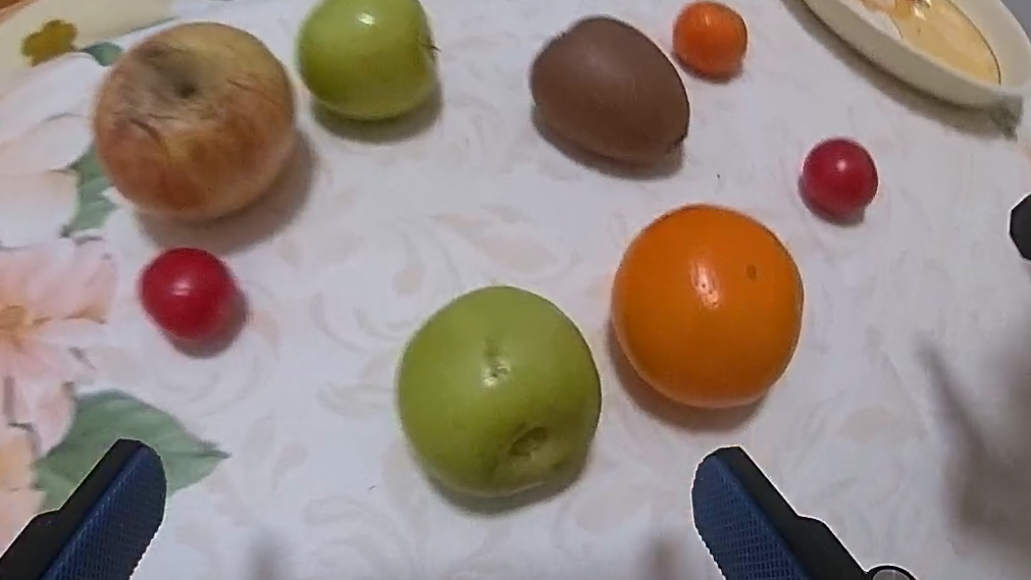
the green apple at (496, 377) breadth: 1.9 in
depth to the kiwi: 8.2 in
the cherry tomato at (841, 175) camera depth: 7.9 in
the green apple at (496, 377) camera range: 5.4 in
